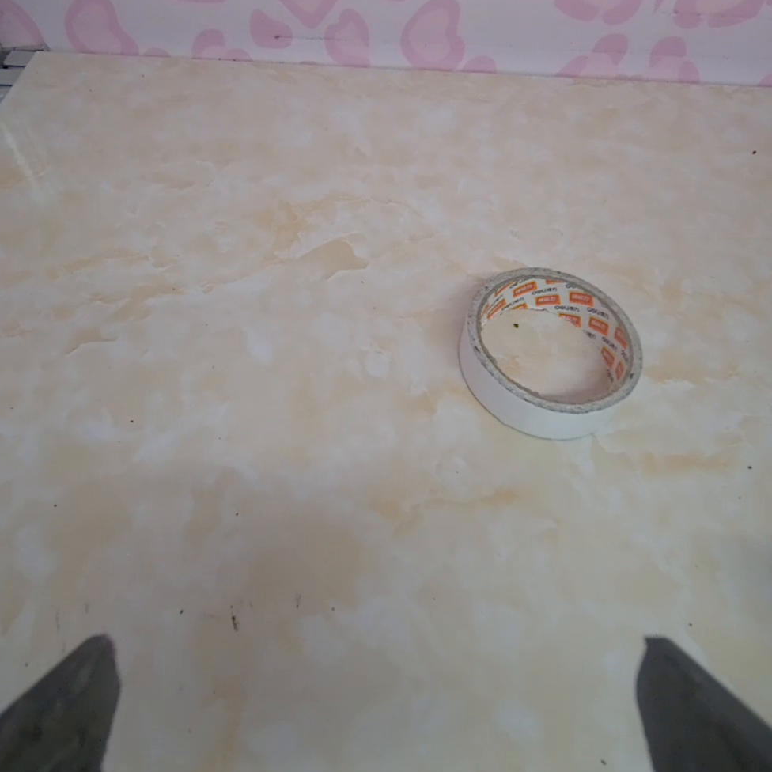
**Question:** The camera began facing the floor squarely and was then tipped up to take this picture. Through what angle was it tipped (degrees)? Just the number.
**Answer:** 33

